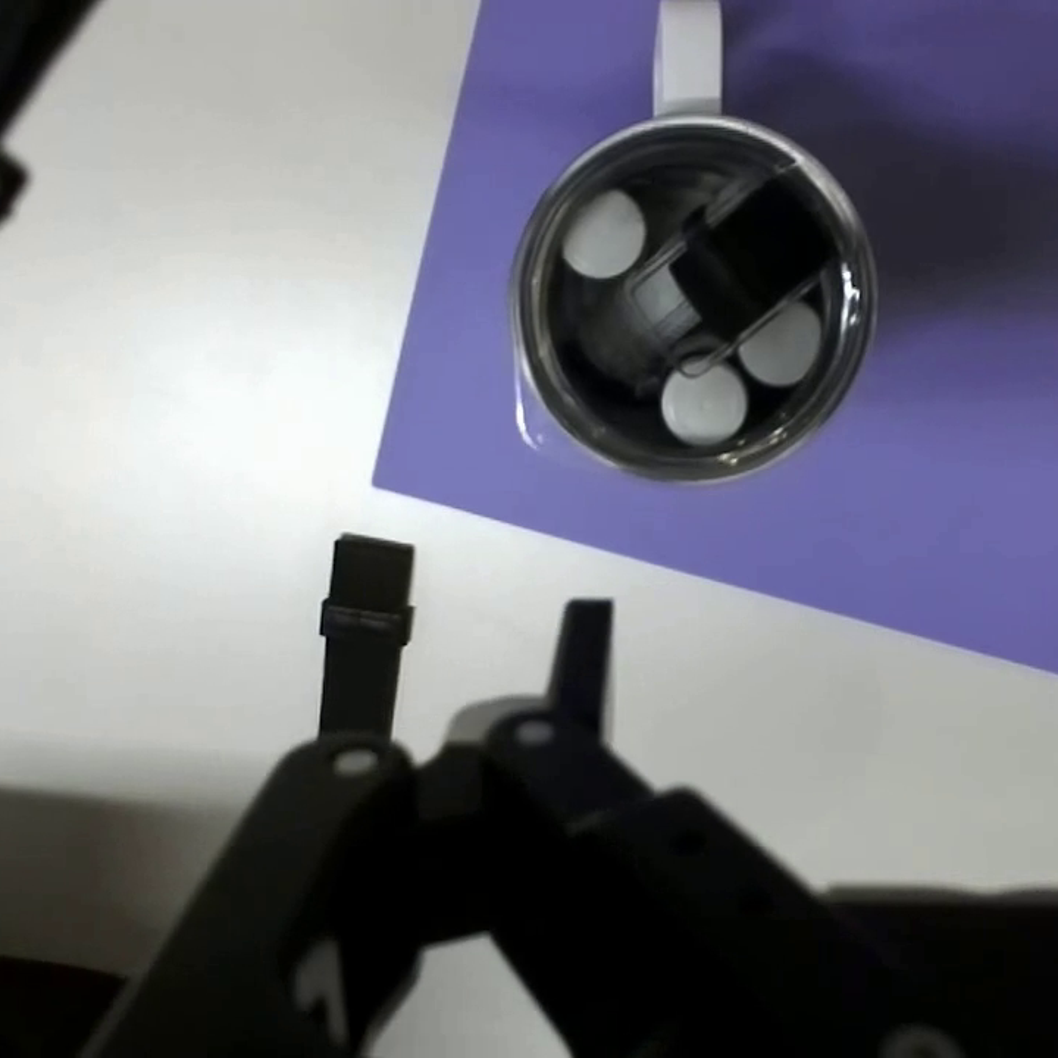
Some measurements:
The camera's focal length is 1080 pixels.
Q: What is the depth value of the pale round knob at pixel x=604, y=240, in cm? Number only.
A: 25.1
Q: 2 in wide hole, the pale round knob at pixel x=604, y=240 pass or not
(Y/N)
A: Y.
